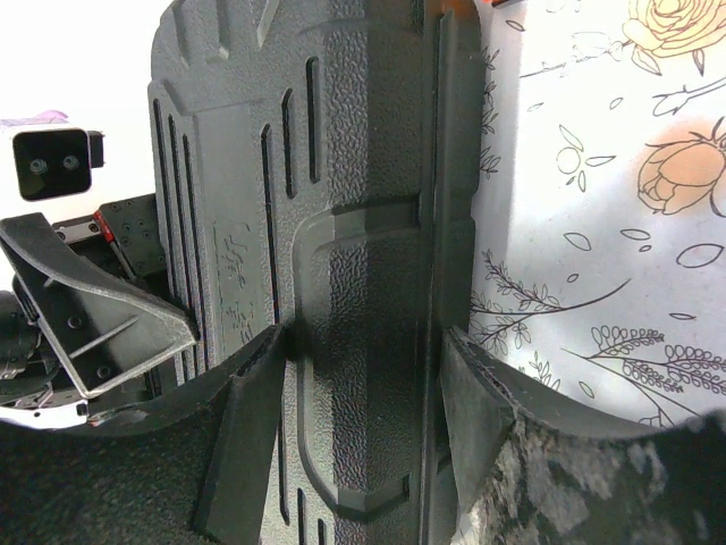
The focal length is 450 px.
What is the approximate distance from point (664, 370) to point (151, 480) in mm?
119

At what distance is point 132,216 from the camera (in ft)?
0.92

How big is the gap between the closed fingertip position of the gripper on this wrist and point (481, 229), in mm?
56

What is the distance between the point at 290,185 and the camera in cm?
13.2

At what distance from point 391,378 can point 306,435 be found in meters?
0.04

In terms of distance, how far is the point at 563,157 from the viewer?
0.13m

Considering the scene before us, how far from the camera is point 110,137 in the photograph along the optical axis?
2.181 feet

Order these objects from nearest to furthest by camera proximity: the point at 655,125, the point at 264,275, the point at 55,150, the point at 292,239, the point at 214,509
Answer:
the point at 214,509 → the point at 655,125 → the point at 292,239 → the point at 264,275 → the point at 55,150

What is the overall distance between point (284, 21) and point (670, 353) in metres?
0.14

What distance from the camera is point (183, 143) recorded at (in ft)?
0.64

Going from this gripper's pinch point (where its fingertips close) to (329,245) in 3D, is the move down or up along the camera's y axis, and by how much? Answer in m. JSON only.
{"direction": "up", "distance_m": 0.027}

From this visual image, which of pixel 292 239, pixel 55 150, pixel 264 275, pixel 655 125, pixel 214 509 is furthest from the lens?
pixel 55 150

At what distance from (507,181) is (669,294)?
59 mm

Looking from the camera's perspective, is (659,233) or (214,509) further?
(659,233)

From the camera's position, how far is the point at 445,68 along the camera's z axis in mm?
122

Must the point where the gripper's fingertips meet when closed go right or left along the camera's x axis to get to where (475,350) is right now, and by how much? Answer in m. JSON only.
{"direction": "right", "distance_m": 0.029}

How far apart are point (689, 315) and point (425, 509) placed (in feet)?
0.33

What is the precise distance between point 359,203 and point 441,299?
0.146ft

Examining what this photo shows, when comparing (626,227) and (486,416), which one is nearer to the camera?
(486,416)

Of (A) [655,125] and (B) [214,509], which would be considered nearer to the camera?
(B) [214,509]

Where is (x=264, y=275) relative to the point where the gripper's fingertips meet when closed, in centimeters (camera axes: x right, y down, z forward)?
(-3.5, -1.9, 0.7)

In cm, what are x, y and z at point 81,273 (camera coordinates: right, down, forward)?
(-14.1, -0.2, 21.7)

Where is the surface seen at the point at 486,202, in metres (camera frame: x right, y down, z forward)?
(0.042, -0.026, 0.156)

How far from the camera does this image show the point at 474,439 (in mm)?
96

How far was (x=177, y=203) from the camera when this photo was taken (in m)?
0.22

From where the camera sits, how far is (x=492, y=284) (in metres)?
0.16

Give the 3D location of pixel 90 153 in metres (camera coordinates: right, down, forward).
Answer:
(-0.174, -0.078, 0.276)
